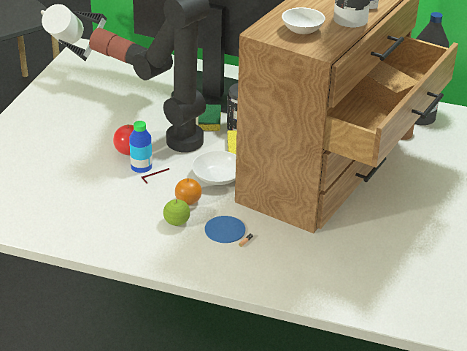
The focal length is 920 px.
* **the sponge at <211, 118> distance from viewpoint:** 248 centimeters
* **further back: the spot at <357, 23> or the bowl at <215, 167>:** the bowl at <215, 167>
* **depth of the bottle at <140, 148>:** 228 centimeters
* **closer one (the coaster at <225, 229>, the spot at <438, 115>):** the coaster at <225, 229>
* **distance from camera to the spot at <138, 280>:** 202 centimeters
